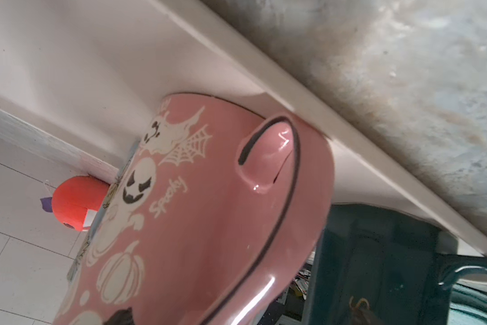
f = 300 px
To grab the pink mug seen at [204, 241], do I steer left or right?
left
To get my fingers lined up with the green mug seen at [386, 264], which way and how far do I move sideways?
right 8.1 centimetres
From this vantage point, how far off is the pink mug seen at [204, 241]?
12.0 centimetres
Along the gripper frame's vertical axis, how far is the pink mug seen at [204, 241] from where the gripper points?
up 0.4 centimetres
Along the gripper's pointing direction, would the green mug seen at [386, 264] lie beyond a 4 centimetres advance? Reply YES or NO.
YES
